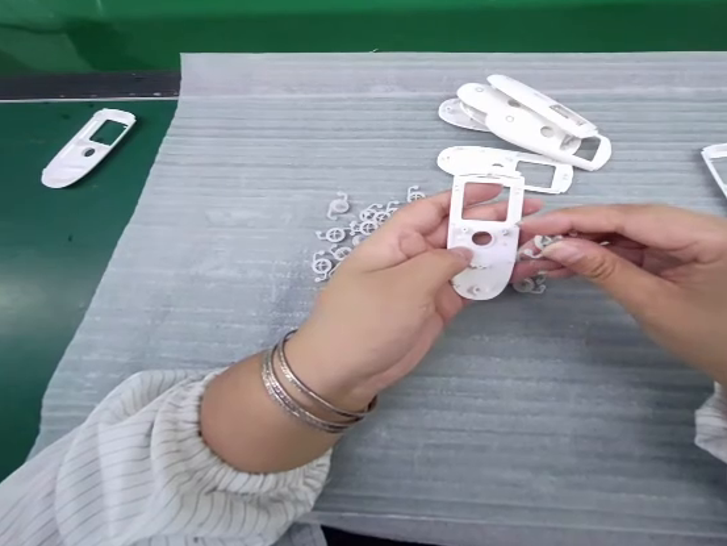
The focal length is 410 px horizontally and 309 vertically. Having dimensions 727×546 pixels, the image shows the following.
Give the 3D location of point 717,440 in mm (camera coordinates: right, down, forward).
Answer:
(156, 96, 185)

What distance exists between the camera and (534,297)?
0.255 m

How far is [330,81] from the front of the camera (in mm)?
304

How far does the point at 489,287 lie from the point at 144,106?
338 mm

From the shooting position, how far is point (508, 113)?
9.60 inches

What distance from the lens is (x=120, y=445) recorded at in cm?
20.1

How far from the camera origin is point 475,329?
0.259 meters

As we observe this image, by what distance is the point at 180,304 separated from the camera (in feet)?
1.003

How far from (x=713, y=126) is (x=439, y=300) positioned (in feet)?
0.882

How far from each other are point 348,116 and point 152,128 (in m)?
0.161

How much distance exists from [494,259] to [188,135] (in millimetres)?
275

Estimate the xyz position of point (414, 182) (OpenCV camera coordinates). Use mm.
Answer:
(37, -86, 284)

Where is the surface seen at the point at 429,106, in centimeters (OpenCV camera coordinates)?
(5.1, -17.2, 29.0)

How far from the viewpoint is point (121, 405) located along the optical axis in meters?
0.220

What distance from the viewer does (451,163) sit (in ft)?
0.897

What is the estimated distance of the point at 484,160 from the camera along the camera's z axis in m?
0.271

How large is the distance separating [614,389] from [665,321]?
0.109 meters

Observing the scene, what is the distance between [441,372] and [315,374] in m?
0.100
